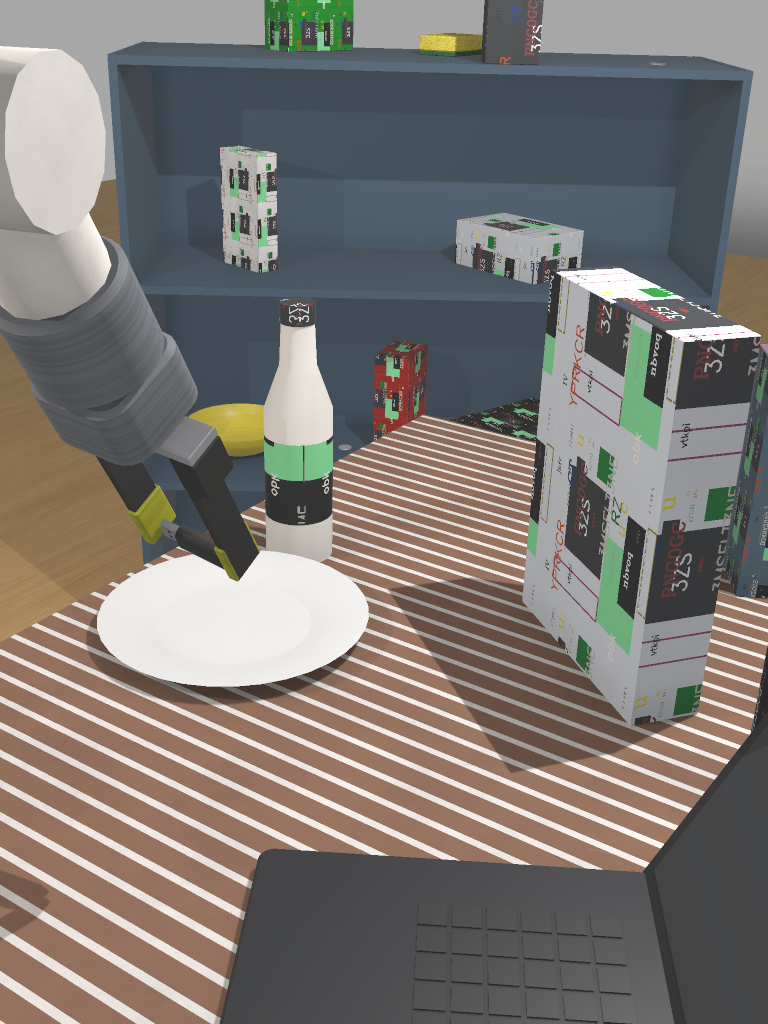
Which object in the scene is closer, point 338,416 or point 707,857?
point 707,857

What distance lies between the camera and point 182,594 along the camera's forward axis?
970 mm

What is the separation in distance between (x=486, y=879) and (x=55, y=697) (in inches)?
13.85

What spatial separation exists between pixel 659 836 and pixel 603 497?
0.775 ft

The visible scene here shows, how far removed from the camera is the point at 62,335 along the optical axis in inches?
18.57

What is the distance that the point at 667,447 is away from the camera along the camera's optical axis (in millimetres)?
736

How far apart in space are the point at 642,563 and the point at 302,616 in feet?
0.966

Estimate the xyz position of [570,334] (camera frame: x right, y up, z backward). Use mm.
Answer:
(136, 129, -845)

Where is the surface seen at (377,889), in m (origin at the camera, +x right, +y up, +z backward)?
(-0.004, -0.214, -0.658)

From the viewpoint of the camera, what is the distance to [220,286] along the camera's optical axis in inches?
68.26

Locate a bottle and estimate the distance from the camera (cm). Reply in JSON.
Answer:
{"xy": [298, 442], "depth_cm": 98.2}

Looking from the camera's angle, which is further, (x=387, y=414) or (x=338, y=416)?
(x=338, y=416)

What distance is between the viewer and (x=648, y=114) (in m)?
1.900

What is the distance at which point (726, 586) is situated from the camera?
1.018 metres

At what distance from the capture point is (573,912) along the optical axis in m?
0.644

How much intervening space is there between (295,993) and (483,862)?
0.142 meters

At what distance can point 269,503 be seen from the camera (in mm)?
1020

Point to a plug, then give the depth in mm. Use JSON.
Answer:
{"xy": [192, 541], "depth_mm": 637}

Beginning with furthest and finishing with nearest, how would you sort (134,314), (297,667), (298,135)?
(298,135) > (297,667) > (134,314)
